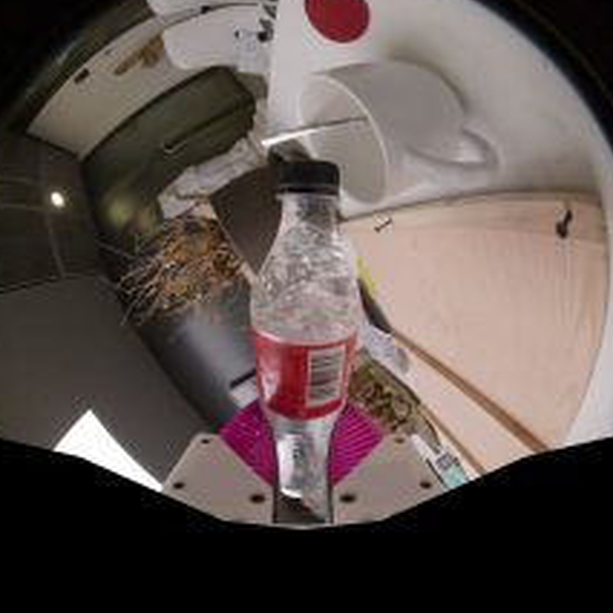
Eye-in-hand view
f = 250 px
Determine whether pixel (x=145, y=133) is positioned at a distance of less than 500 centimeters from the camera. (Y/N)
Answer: Y.
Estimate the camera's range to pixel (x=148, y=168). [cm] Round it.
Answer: 234 centimeters.
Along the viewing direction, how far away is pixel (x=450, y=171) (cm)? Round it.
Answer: 8 centimeters.
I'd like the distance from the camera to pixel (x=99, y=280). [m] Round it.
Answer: Around 2.12 meters.
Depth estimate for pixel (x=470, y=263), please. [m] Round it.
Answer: I'd estimate 0.19 meters.
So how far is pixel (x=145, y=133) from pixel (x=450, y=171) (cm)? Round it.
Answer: Close to 384 centimeters.
